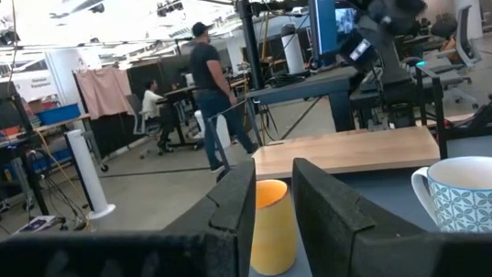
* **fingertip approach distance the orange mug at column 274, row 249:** 19.4 cm
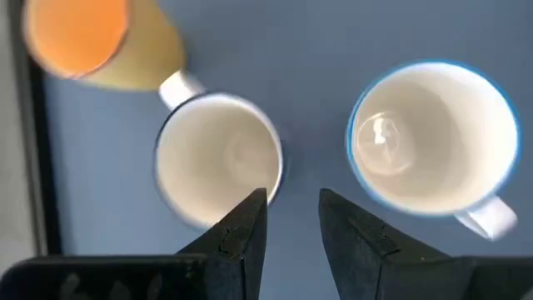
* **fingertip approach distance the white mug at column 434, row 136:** 10.0 cm
